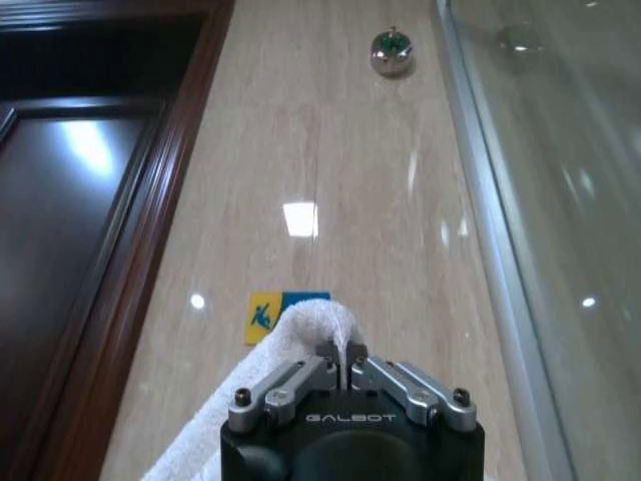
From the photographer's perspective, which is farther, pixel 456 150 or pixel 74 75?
pixel 74 75

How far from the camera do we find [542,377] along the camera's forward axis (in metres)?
0.312

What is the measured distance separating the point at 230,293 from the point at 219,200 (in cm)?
11.9

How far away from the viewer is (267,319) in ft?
1.253

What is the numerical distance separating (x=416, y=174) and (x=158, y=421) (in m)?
0.394

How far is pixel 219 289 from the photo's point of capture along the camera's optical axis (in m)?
0.406

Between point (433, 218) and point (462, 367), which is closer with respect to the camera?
point (462, 367)

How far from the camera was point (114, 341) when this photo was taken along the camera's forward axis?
14.70 inches

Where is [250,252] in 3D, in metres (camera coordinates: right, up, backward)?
(-0.098, -0.008, -0.424)

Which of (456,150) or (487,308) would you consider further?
(456,150)

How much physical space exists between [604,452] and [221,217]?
0.467 metres

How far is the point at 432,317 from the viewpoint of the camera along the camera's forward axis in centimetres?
36.4

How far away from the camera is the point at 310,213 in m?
0.443

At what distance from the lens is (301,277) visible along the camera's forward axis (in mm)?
403

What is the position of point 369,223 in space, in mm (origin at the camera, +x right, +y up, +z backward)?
(58, 20, -428)

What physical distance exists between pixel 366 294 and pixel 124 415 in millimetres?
290

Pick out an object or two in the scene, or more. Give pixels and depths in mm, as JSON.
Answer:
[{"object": "round metal hook", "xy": [391, 51], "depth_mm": 553}]

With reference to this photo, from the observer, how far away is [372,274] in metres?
0.395
